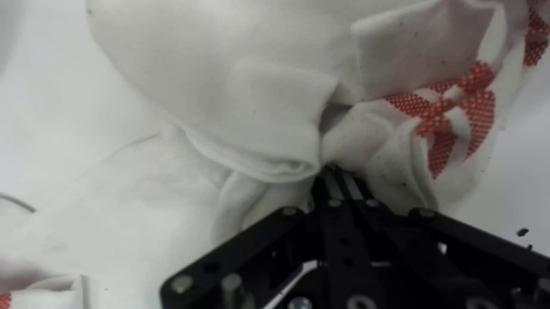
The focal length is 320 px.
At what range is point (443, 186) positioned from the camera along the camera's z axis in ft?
0.510

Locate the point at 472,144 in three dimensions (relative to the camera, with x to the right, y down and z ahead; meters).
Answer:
(0.093, -0.005, 0.149)

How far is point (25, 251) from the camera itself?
0.183m

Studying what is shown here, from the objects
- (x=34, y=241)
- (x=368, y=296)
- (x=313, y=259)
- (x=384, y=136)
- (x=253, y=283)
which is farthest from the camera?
(x=34, y=241)

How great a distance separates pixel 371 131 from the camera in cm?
15.2

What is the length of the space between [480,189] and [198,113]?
17.7 cm

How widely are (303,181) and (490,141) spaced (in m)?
0.092

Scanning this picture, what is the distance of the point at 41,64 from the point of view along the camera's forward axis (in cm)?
14.4

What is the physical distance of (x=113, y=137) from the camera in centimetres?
16.1

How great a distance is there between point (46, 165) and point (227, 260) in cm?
13.0

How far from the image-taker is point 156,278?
18.5 centimetres

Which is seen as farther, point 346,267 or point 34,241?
point 34,241

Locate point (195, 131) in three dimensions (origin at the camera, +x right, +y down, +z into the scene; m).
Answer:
(-0.039, -0.012, 0.153)

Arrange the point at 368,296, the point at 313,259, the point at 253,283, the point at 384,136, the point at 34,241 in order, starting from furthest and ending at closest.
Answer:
1. the point at 34,241
2. the point at 384,136
3. the point at 313,259
4. the point at 253,283
5. the point at 368,296

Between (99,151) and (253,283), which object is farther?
(99,151)

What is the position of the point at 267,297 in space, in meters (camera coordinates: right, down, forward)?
(-0.003, 0.048, 0.107)

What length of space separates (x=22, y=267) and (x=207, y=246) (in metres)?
0.112

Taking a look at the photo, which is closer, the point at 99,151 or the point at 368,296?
the point at 368,296

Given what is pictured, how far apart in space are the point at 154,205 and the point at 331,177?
98 mm

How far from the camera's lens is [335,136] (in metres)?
0.155

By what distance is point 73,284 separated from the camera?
0.189 m

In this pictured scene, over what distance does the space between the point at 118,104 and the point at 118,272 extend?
0.337ft

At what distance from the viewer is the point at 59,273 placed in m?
0.189
